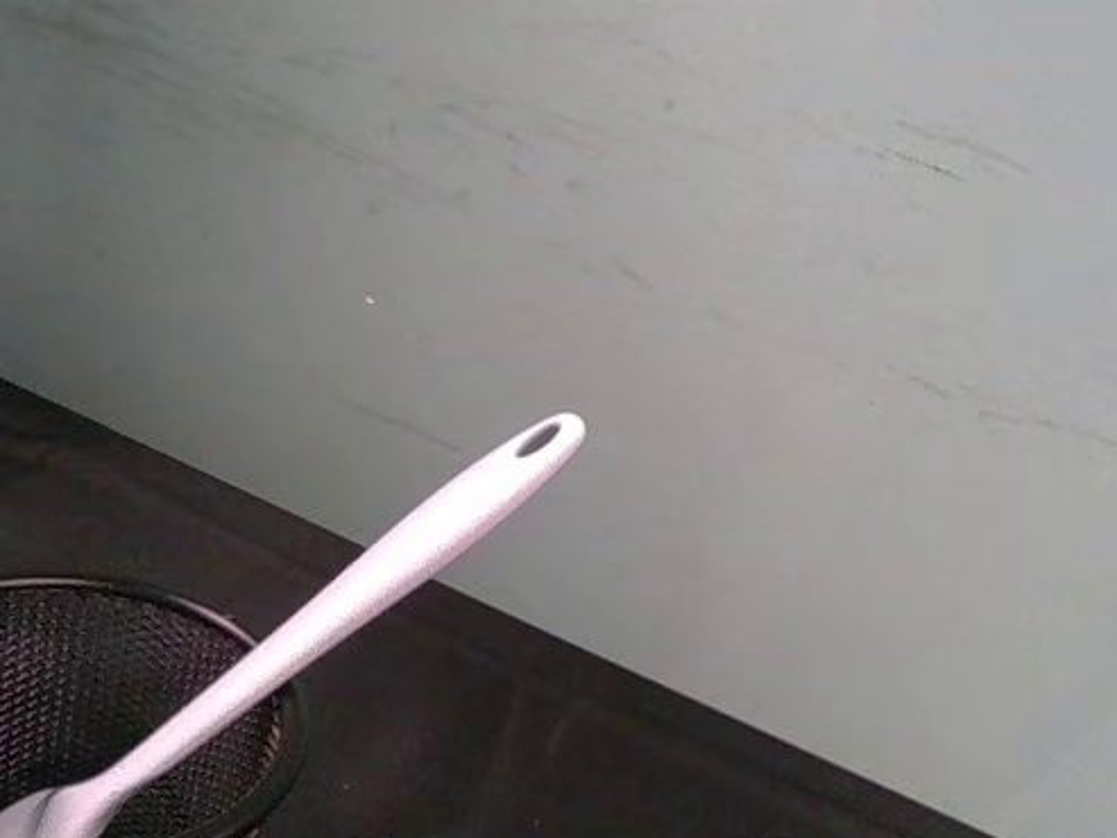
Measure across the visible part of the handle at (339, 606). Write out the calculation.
Real size ≈ 12.9 cm
Edge pixels: (103, 787), (582, 421)
Size in the image = √((582 − 103)² + (787 − 421)²) = 603 px
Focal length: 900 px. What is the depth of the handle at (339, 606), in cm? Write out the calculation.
Depth = focal length × real size / size in the image = 900 × 12.9 / 603 = 19.3 cm
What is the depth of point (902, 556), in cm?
68.5
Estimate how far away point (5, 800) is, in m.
0.213
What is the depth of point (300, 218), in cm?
73.2
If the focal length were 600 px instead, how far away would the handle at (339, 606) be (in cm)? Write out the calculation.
Depth = focal length × real size / size in the image = 600 × 12.9 / 603 = 12.8 cm
